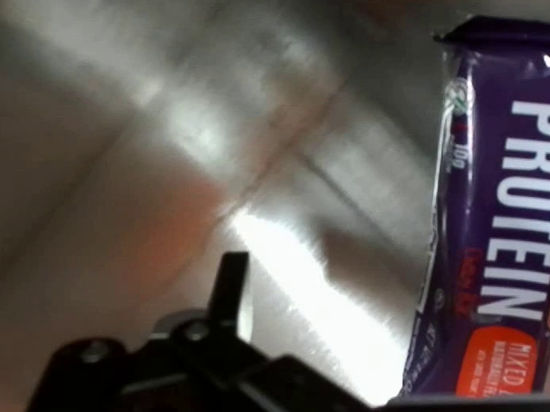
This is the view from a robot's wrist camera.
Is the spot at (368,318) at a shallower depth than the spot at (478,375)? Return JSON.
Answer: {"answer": false}
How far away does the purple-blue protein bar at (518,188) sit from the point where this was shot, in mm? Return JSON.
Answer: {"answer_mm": 133}
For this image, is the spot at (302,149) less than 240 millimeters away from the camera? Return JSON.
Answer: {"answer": true}
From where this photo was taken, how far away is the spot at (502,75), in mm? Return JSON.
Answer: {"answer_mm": 127}
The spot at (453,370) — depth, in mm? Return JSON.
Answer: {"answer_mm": 148}
